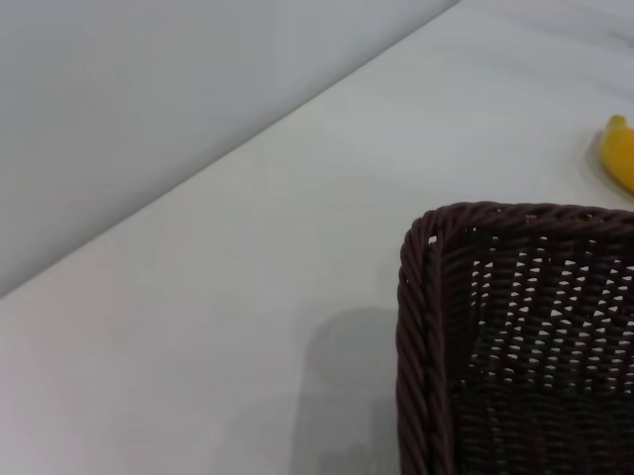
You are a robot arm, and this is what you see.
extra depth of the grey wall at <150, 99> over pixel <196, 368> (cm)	6.3
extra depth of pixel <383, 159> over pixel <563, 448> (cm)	16.6
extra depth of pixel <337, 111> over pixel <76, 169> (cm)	15.9
